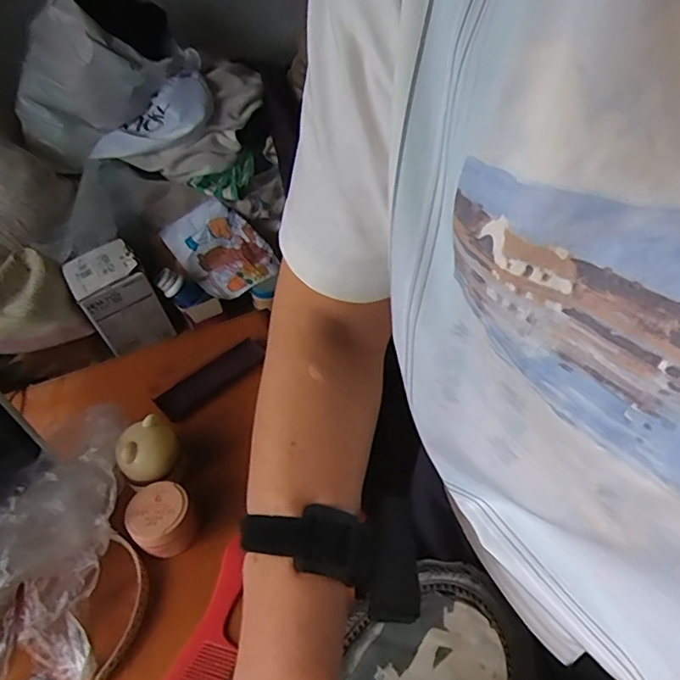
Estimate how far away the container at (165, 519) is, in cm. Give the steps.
Edges: (161, 481), (162, 558)
True span ≈ 8.0 cm
Span in pixels = √((162 − 161)² + (558 − 481)²) = 77 px
Focal length ≈ 540 px
Distance = focal length × true span ÷ span in pixels = 540 × 8.0 ÷ 77 = 56.1 cm
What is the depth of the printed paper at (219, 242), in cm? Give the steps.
Edges: (191, 210), (249, 291)
True span ≈ 19.7 cm
Span in pixels = √((249 − 191)² + (291 − 210)²) = 100 px
Distance = focal length × true span ÷ span in pixels = 540 × 19.7 ÷ 100 = 106.4 cm
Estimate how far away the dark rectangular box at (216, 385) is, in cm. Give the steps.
Edges: (162, 412), (265, 341)
True span ≈ 16.5 cm
Span in pixels = √((265 − 162)² + (412 − 341)²) = 125 px
Distance = focal length × true span ÷ span in pixels = 540 × 16.5 ÷ 125 = 71.3 cm
